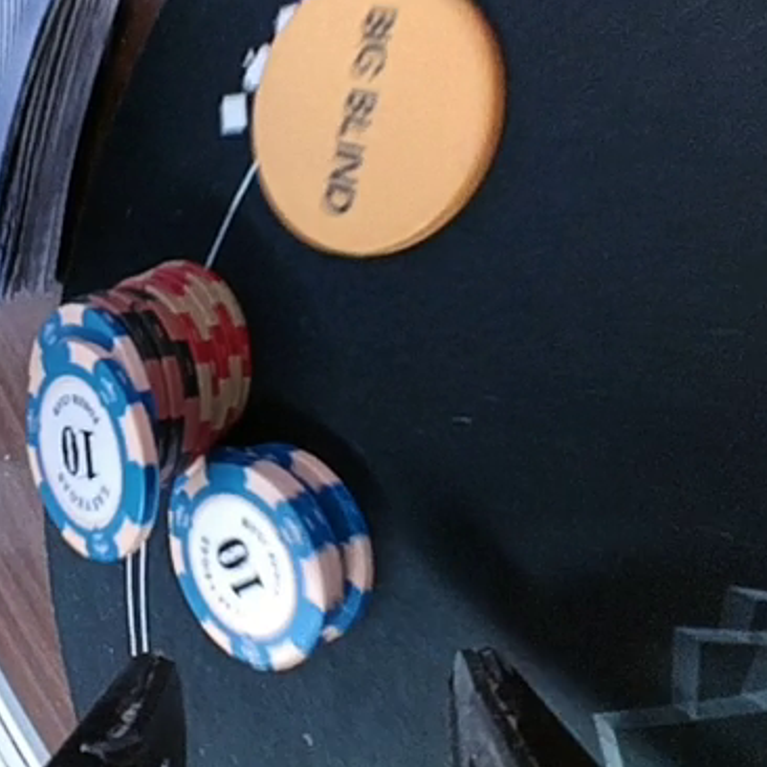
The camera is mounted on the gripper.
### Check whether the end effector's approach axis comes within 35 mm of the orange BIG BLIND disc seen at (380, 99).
No

